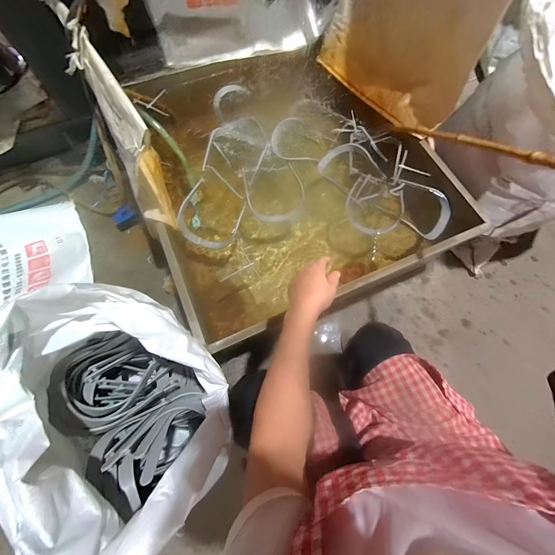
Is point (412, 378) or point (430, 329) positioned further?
point (430, 329)

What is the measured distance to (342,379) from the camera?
1.672ft

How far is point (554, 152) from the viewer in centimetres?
59.6

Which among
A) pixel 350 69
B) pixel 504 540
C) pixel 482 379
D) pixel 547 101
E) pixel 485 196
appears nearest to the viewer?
pixel 504 540

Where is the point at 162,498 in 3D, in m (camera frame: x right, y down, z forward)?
(-0.166, 0.320, 0.382)

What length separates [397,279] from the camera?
944mm

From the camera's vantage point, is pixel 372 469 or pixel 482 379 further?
pixel 482 379

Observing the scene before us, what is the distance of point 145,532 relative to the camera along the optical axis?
351 mm

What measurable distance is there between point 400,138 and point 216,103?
609 millimetres

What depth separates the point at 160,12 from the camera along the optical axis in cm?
82.6

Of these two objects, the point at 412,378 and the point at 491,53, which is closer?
the point at 412,378

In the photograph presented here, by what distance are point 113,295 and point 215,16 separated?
39.92 inches

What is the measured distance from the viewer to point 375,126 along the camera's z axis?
880 millimetres

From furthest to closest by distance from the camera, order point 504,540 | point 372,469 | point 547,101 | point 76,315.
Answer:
1. point 547,101
2. point 76,315
3. point 372,469
4. point 504,540

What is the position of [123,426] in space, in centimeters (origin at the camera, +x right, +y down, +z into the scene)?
(-31.1, 30.1, 53.5)

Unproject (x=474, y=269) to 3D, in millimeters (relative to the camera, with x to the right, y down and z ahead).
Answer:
(700, -30, 941)

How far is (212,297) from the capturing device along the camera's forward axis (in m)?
0.813

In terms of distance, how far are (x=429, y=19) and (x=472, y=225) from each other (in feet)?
1.952

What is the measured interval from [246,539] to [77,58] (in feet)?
2.912

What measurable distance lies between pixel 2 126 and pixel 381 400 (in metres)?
1.356

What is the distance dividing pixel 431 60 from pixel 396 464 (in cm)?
106.7

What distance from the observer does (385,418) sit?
0.445 m

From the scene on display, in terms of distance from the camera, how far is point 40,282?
0.865 metres
